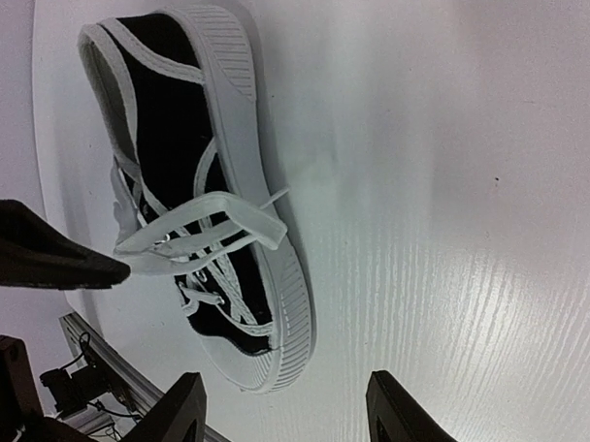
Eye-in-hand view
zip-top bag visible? nope
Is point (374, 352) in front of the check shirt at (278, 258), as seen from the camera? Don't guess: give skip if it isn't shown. skip
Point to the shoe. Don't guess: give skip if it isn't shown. (179, 160)
